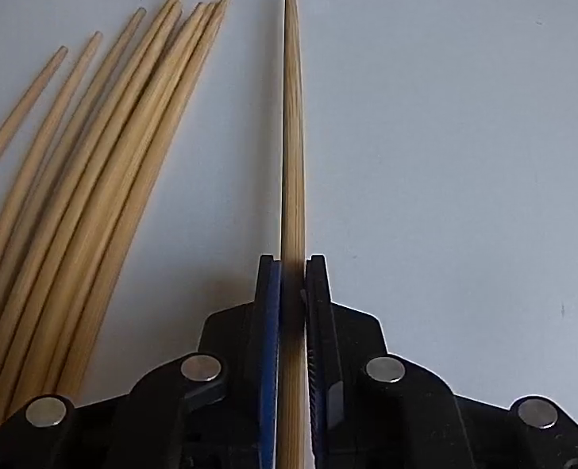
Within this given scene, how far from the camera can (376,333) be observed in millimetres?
95

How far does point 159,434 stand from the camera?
0.07 meters

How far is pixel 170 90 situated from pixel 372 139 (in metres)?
0.08

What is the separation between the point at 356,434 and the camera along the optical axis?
7.4 centimetres

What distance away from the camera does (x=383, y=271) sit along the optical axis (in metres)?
0.14

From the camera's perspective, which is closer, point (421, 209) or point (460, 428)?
point (460, 428)

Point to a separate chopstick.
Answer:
(290, 113)

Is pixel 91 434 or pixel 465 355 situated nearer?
pixel 91 434

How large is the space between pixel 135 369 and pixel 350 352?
0.07 m

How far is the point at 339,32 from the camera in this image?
194mm

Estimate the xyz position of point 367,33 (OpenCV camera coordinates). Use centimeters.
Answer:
(3.4, -8.4, 19.2)

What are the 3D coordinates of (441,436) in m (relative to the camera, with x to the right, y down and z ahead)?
(0.022, 0.031, 0.066)

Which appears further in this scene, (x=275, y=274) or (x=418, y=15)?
(x=418, y=15)

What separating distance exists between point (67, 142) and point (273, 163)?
86 millimetres

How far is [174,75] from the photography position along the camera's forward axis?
186mm

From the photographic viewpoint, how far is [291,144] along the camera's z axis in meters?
0.16

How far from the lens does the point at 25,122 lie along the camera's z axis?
0.19 m

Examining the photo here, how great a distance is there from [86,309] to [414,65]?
0.15 metres
